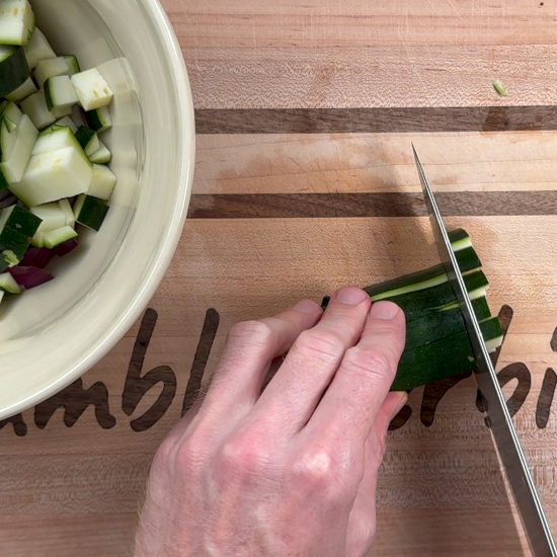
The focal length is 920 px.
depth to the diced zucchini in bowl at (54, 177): 341 millimetres.
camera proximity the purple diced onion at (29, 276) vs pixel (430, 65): The purple diced onion at (29, 276).
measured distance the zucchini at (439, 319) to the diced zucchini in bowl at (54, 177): 190 millimetres.
